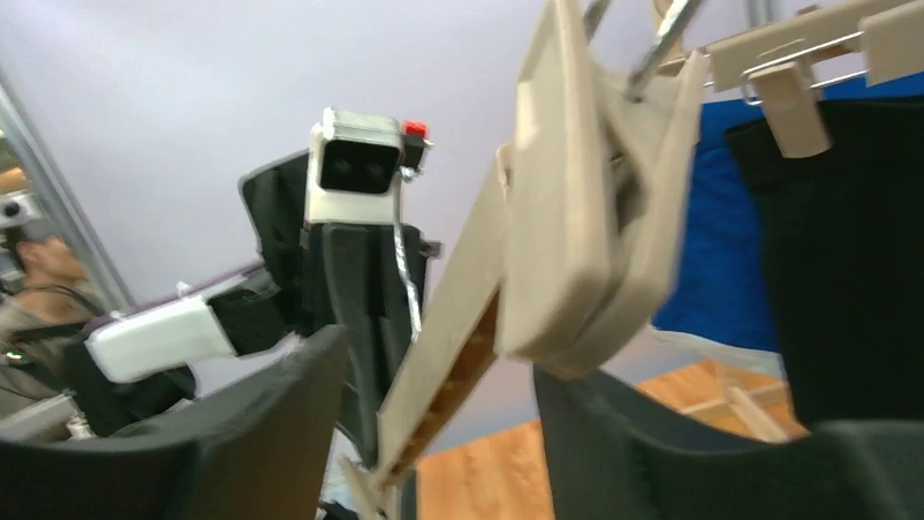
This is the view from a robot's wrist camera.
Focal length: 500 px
Q: Which direction of camera yaw, left or right, would take the black underwear at pixel 863,277 farther from the middle of the image?
(A) right (B) left
A: B
Q: With the camera's leftward direction counted as positive, is the sideways correction the gripper needs to line up with the blue underwear at pixel 714,266 negative or positive?
(A) positive (B) negative
A: B
Q: Sliding the black underwear at pixel 863,277 toward the blue underwear at pixel 714,266? Push it right or left, as the camera sees it?
(A) right (B) left
A: B
